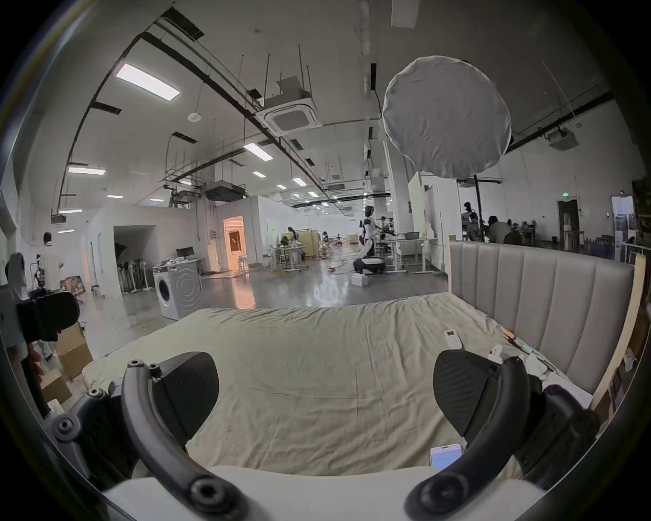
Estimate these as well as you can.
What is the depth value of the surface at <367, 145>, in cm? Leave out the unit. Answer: 663
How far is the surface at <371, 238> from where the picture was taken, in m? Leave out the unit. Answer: 4.25
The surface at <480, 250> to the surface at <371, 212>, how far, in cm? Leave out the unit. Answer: 394
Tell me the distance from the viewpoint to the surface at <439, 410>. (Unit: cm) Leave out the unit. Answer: 33
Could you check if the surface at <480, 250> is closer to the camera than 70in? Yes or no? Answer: Yes
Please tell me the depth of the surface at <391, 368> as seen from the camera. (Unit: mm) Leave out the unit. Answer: 558
